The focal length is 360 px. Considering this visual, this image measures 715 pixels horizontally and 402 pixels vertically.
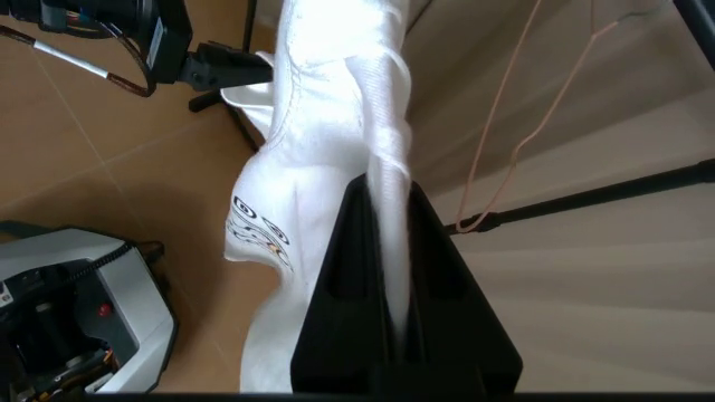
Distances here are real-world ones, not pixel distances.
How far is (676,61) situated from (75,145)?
144.7cm

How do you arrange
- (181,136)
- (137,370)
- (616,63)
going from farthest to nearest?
1. (181,136)
2. (137,370)
3. (616,63)

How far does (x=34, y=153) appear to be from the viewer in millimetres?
1039

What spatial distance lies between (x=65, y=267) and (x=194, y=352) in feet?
1.615

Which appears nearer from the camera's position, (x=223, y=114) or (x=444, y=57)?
(x=444, y=57)

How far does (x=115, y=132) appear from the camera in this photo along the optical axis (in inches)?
44.87

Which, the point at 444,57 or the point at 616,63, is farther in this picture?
the point at 444,57

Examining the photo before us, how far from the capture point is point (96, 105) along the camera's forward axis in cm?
112.8

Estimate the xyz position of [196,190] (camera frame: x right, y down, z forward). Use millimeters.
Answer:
(-542, -38, 1219)

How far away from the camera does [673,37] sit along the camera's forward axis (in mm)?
510

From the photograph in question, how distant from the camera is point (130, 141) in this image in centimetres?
115.4

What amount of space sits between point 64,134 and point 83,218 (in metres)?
0.264

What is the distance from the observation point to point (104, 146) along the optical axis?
1.119 meters

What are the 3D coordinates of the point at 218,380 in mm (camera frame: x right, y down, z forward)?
(-452, 590, 1177)

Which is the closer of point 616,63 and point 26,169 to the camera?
point 616,63

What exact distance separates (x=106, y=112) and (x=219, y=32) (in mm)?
482

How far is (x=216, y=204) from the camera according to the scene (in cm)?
124.1

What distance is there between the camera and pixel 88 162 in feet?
3.592

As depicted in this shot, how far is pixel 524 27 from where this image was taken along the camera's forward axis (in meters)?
0.678

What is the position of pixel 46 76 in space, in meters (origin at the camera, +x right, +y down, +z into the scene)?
(-0.945, -0.383, 1.082)

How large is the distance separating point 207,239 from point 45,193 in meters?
0.469

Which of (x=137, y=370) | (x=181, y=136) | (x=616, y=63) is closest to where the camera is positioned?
(x=616, y=63)

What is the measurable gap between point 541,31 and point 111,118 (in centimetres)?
122.7
